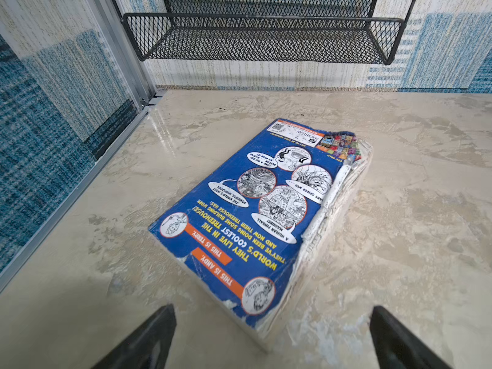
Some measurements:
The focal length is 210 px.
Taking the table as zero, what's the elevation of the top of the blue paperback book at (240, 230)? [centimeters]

3.5cm.

